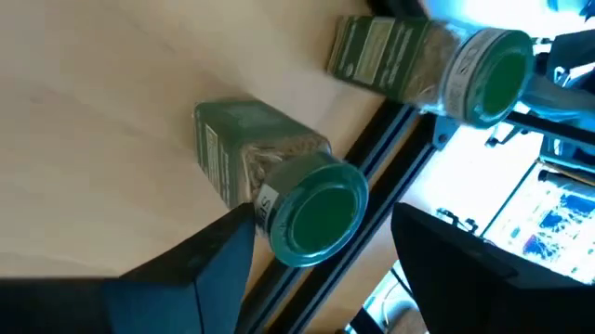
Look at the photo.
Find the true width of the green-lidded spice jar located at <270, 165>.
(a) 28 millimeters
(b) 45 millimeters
b
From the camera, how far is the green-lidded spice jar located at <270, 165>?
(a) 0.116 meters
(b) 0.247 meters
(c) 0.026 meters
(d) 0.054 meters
a
